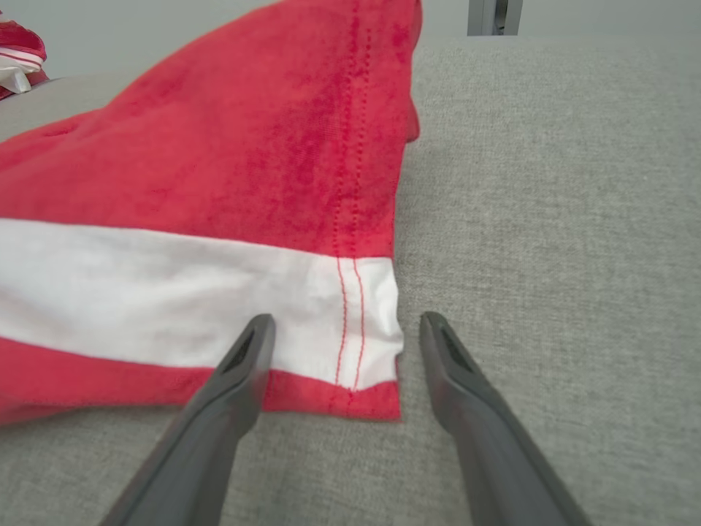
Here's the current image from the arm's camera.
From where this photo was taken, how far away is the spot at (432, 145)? Roughly 6.0 in.
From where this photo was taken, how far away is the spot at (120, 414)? Roughly 3.9 in.
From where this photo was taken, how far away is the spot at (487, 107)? Roughly 6.8 in.
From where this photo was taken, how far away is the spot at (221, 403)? Roughly 2.8 in.
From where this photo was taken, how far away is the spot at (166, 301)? Roughly 4.1 in.
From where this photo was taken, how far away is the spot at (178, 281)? Roughly 4.1 in.
